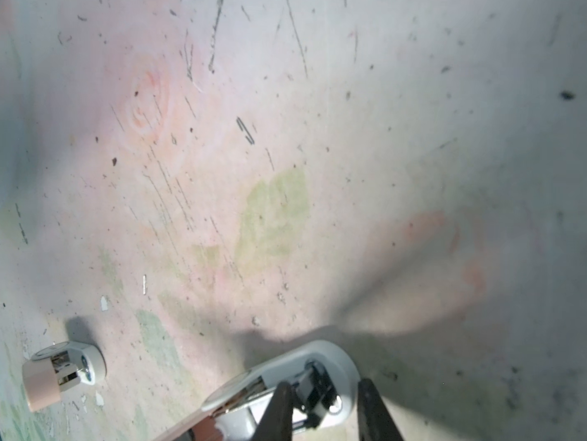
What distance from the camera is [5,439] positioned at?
1.720ft

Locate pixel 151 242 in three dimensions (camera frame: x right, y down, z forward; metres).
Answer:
(-0.078, 0.012, 0.164)

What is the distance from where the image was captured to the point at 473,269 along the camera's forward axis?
72 millimetres

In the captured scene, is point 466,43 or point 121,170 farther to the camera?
point 121,170

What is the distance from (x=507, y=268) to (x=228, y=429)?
10.3 cm

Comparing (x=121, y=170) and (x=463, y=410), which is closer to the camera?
(x=463, y=410)

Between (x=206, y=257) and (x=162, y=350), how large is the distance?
78 mm

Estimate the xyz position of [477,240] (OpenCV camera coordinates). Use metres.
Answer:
(0.050, 0.005, 0.071)

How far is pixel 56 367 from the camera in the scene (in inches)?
8.63

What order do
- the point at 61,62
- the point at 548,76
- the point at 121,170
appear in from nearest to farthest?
the point at 548,76 < the point at 121,170 < the point at 61,62

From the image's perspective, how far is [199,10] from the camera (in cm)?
12.0

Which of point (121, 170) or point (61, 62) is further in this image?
point (61, 62)

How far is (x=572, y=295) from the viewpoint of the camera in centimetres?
6.0

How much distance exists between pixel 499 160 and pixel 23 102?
0.312m

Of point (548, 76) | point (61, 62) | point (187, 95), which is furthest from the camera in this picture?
point (61, 62)

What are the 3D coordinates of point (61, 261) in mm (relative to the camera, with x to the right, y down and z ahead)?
(-185, 32, 245)

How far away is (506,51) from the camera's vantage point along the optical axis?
0.208 feet

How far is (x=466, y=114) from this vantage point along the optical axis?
70mm

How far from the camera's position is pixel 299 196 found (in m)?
0.103

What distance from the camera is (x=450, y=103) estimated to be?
71 millimetres

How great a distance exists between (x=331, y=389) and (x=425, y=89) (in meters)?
0.094

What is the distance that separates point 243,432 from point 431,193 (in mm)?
97

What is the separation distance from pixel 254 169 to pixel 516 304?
0.314ft
